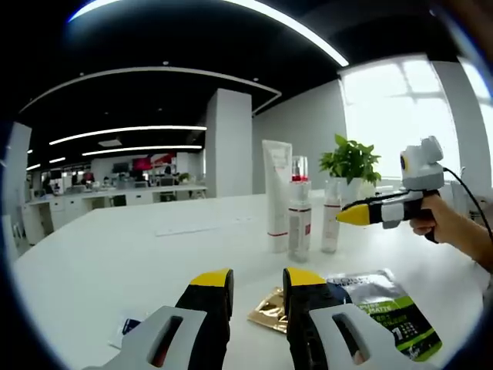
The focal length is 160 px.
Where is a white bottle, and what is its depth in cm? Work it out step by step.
Location: (300, 207)
Opposite edges: (288, 221), (310, 221)
Size in pixels = 310 - 288 = 22 px
Actual size ≈ 3.2 cm
Distance = focal length · actual size / size in pixels = 160 · 3.2 / 22 = 23.3 cm
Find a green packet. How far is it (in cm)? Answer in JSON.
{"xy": [375, 292], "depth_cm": 11.7}
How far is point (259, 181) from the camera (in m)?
3.554
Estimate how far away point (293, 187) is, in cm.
22.9
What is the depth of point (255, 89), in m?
2.697
